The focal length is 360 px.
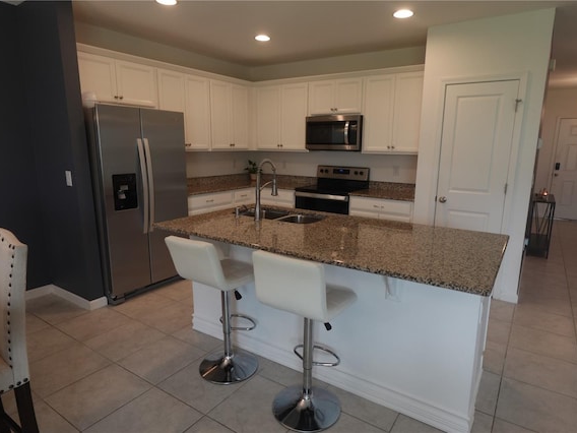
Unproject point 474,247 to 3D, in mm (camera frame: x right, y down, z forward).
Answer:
(1000, 166, 1909)

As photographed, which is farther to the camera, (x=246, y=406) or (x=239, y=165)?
(x=239, y=165)

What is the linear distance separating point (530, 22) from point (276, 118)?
9.48 feet

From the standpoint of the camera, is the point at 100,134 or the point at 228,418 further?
the point at 100,134

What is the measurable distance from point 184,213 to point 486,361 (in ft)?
9.69

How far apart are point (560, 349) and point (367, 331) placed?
64.3 inches

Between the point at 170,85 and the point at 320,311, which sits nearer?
the point at 320,311

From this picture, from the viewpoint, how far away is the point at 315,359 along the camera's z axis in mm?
2239

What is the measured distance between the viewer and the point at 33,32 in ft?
9.71

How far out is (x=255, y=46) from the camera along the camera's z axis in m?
4.11

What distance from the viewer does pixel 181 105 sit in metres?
4.07

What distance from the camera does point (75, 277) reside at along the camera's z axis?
327 cm

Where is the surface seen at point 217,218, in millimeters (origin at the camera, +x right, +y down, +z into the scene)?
(-508, 11, 2604)

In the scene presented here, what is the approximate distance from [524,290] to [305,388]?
9.33ft

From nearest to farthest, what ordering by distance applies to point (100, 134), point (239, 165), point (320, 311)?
point (320, 311) < point (100, 134) < point (239, 165)

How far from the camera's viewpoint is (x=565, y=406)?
6.53 ft

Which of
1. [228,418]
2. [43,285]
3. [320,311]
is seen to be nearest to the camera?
[320,311]

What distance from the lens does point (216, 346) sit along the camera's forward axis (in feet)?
8.63

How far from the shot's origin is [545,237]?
4.99 metres

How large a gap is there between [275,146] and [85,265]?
2755mm

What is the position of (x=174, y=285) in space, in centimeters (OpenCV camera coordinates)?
(-119, 71, 377)

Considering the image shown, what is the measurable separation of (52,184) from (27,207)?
1.15 ft

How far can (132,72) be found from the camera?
3.57 metres
